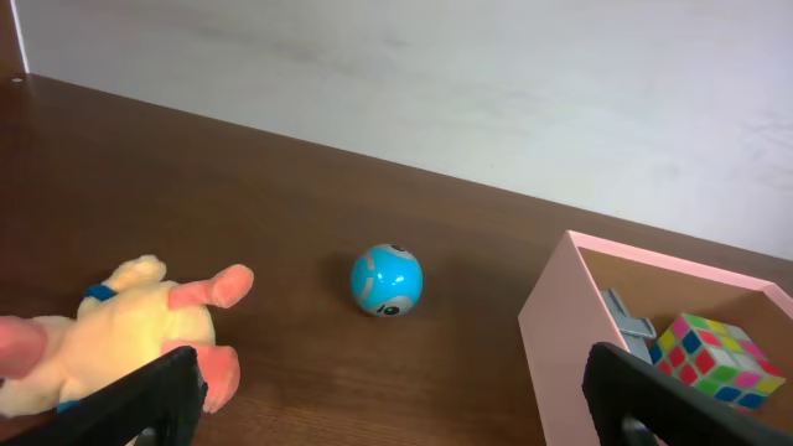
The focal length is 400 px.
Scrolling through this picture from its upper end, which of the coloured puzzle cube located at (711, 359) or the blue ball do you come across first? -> The blue ball.
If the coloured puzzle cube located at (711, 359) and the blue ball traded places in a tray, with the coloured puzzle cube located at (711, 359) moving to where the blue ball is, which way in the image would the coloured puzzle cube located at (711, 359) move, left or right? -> Left.
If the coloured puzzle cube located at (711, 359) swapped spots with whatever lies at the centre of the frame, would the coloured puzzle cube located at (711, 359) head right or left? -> Left.
